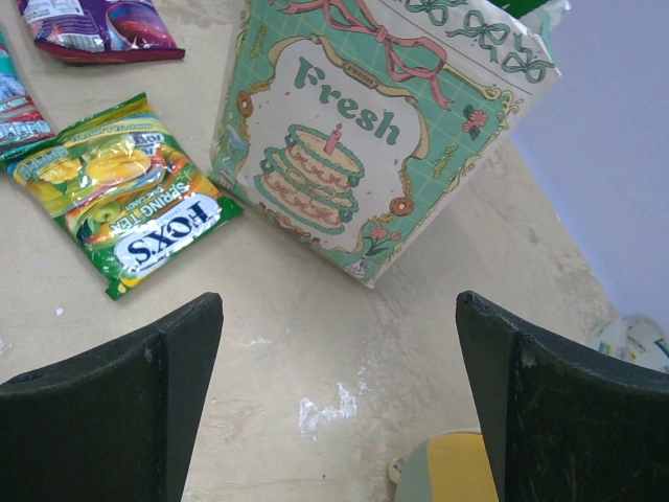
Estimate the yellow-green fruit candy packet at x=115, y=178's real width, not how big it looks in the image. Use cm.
about 12.5 cm
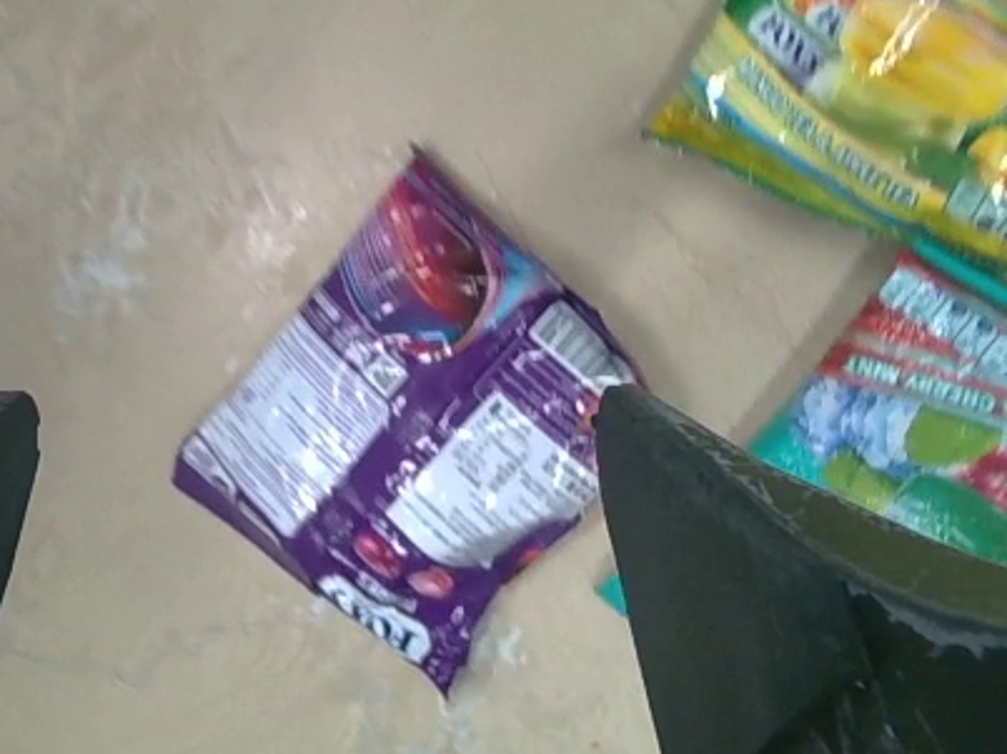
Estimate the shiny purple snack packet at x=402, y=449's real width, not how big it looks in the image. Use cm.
about 12.3 cm
